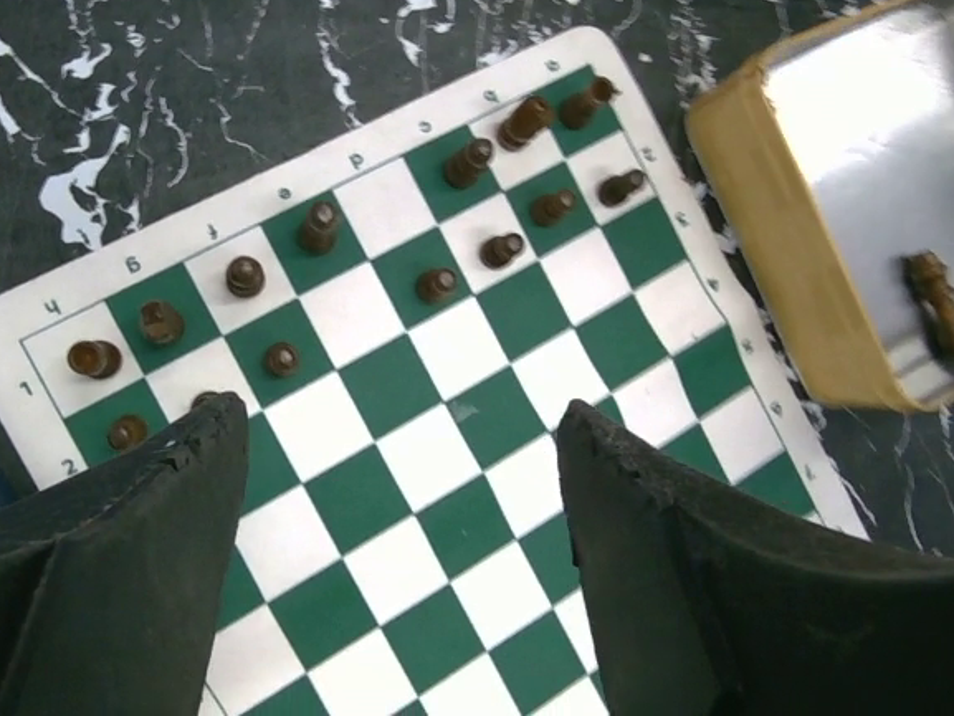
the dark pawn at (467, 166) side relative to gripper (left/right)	right
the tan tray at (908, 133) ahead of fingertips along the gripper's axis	0.25 metres
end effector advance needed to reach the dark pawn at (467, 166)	0.17 metres
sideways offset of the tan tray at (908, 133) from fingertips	0.28 metres right
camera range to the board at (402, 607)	0.32 metres
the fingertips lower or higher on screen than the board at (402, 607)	higher
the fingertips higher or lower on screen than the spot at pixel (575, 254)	lower
